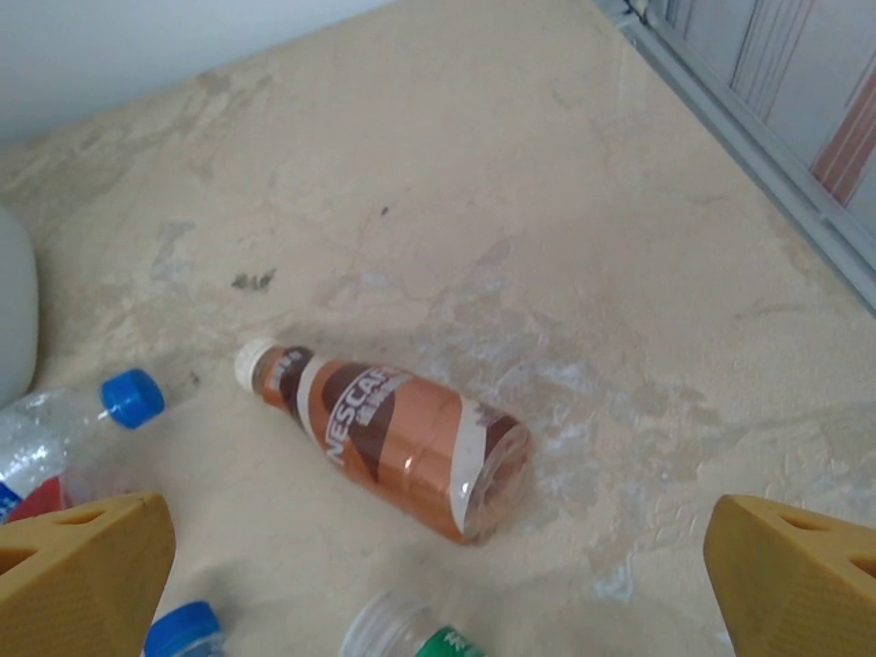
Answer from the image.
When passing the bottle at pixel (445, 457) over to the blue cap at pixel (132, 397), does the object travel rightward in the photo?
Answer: No
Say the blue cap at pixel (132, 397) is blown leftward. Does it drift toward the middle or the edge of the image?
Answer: The edge
